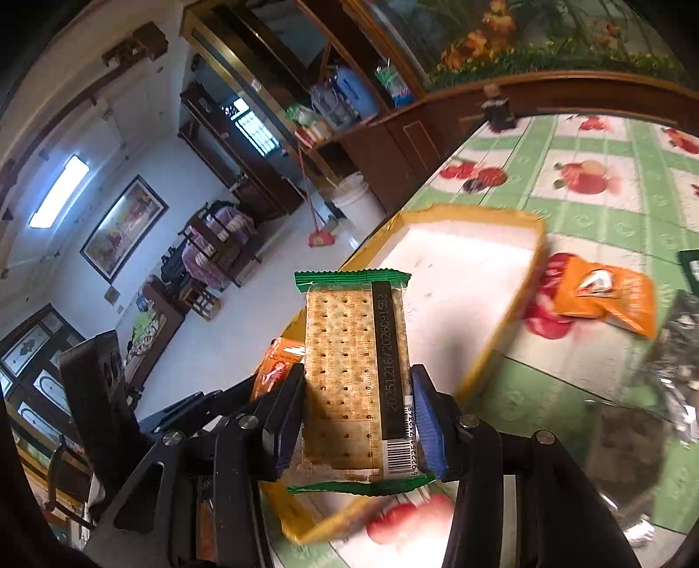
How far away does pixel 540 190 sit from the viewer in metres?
0.240

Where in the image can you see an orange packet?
(612, 297)

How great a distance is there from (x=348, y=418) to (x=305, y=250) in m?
2.471

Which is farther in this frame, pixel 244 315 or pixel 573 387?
pixel 244 315

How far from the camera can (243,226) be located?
2.997 m

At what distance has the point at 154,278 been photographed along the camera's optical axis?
12.077 ft

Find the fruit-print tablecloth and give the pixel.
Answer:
(590, 209)

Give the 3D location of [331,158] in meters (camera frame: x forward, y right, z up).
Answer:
(1.853, -0.190, 1.088)

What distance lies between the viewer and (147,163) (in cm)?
323.2

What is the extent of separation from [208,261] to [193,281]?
58.2 cm

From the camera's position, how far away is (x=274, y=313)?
81.41 inches

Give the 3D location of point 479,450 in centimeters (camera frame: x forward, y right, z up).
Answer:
(6.1, 3.4, -4.2)

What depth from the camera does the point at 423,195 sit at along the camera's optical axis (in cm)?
35.0

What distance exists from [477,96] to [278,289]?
6.726ft

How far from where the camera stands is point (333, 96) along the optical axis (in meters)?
1.241

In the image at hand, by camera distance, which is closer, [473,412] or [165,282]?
[473,412]

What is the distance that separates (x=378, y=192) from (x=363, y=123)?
51.4 cm

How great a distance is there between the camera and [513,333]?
6.46 inches

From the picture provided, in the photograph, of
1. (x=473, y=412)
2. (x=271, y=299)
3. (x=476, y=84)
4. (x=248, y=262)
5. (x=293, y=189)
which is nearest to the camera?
(x=473, y=412)
